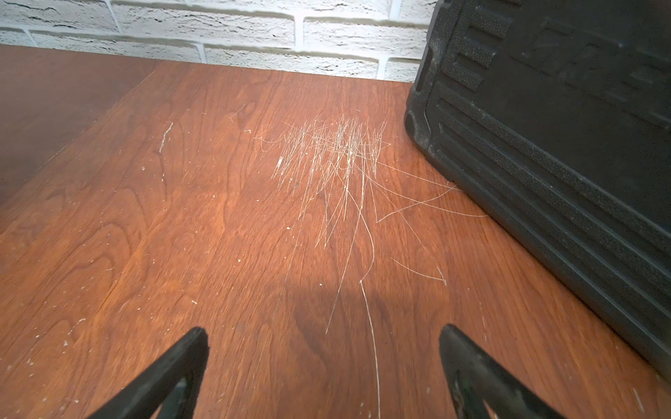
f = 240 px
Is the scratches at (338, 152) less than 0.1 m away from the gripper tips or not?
no
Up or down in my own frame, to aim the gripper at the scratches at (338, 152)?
up
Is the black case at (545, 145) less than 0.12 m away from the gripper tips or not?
no
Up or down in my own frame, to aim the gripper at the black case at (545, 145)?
up
